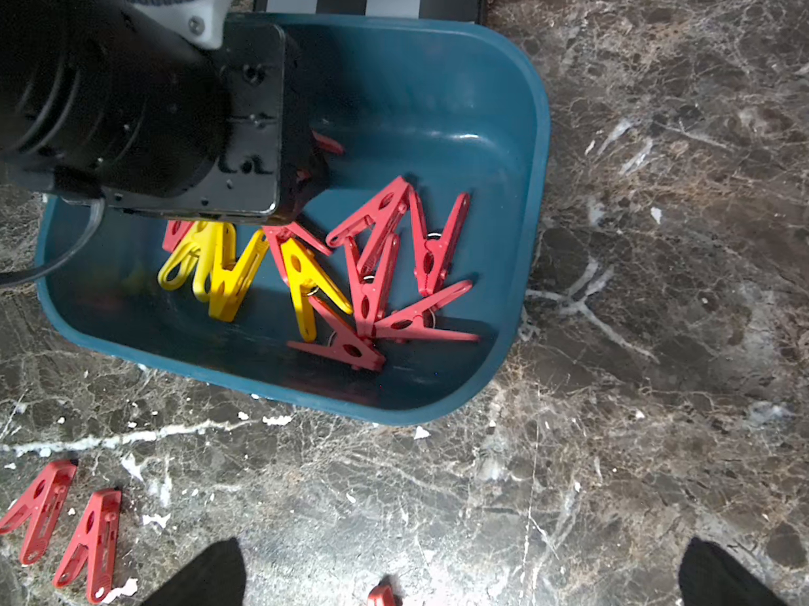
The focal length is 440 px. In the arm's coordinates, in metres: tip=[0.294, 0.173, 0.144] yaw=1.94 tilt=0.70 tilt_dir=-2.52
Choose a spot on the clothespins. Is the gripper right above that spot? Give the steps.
Clothespins: pixel (375, 258)
Spot straight below the gripper: (512, 472)
Gap right in the picture ~ -0.074 m
Gap up in the picture ~ 0.106 m
Picture right, in the arm's axes = (cos(yaw), sin(yaw)) = (cos(1.94), sin(1.94)) = (-0.361, 0.933)
Picture up, in the arm's axes = (-sin(yaw), cos(yaw)) = (-0.933, -0.361)
Move = gap right * picture right + gap up * picture up = -0.074 * (-0.361, 0.933) + 0.106 * (-0.933, -0.361) = (-0.072, -0.107) m
New position = tip + move = (0.294, 0.173) + (-0.072, -0.107) = (0.222, 0.066) m
Distance to move = sqrt((-0.072)**2 + (-0.107)**2) = 0.129 m
Lined up (within 0.02 m)? 0.129 >= 0.02, so no
